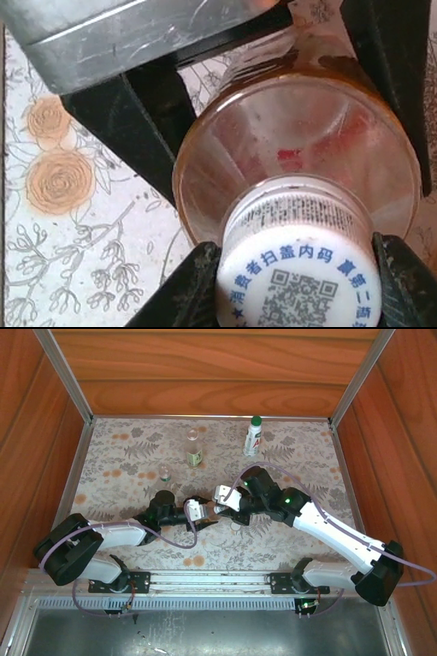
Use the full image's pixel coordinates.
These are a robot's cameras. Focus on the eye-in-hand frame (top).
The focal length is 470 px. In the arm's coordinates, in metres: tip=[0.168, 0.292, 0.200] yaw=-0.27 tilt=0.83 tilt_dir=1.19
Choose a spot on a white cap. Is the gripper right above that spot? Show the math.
White cap: pixel (299, 294)
Where the gripper would land: (296, 262)
Gap right in the picture ≈ -0.001 m
Gap up in the picture ≈ -0.007 m
Picture right, in the arm's axes = (cos(yaw), sin(yaw)) = (cos(-0.27), sin(-0.27)) = (0.964, -0.267)
Picture up, in the arm's axes = (-sin(yaw), cos(yaw)) = (0.267, 0.964)
Move = gap right · picture right + gap up · picture up = -0.001 · (0.964, -0.267) + (-0.007) · (0.267, 0.964) = (-0.003, -0.006) m
Goal = tip + move = (0.168, 0.292) + (-0.003, -0.006) = (0.165, 0.286) m
Distance to move = √((-0.003)² + (-0.006)²) = 0.007 m
Lined up (within 0.02 m)? 0.007 < 0.02, so yes
